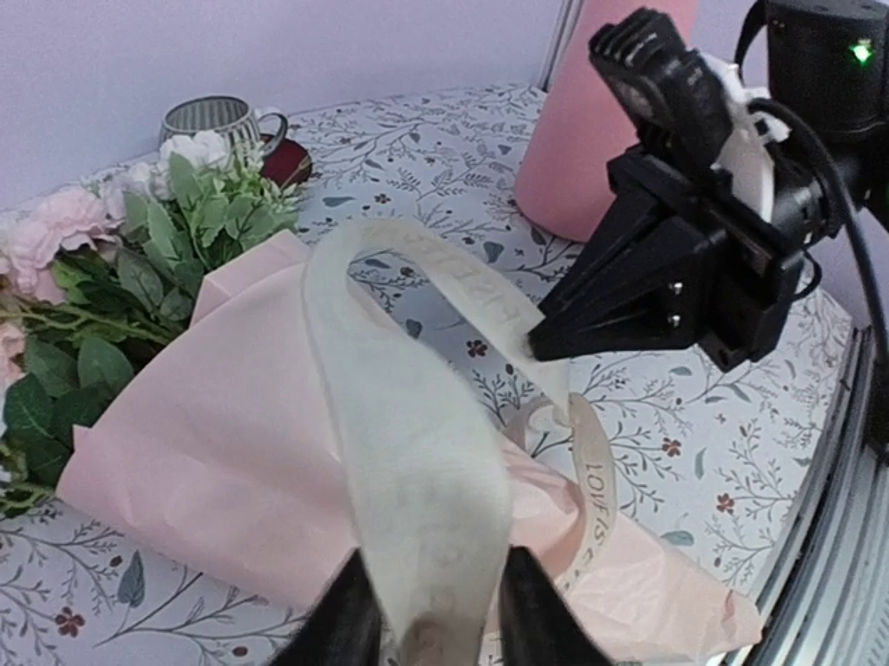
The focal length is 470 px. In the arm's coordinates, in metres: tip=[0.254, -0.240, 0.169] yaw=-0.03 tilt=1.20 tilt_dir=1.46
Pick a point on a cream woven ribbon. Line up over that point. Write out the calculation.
Cream woven ribbon: pixel (446, 588)
Where the gripper would land: (441, 565)
Gap right in the image ~ -0.002 m
Gap up in the image ~ -0.008 m
Image right, in the arm's axes = (cos(yaw), sin(yaw)) = (cos(-0.03), sin(-0.03)) = (1.000, -0.030)
Image up, in the arm's axes = (-sin(yaw), cos(yaw)) = (0.030, 1.000)
Move = gap right * image right + gap up * image up = -0.002 * (1.000, -0.030) + (-0.008) * (0.030, 1.000) = (-0.002, -0.008) m
Goal = tip + move = (0.254, -0.240) + (-0.002, -0.008) = (0.252, -0.248) m
Length of the move = sqrt((-0.002)**2 + (-0.008)**2) = 0.008 m
Lined up before the move (within 0.02 m)? 0.008 < 0.02, so yes
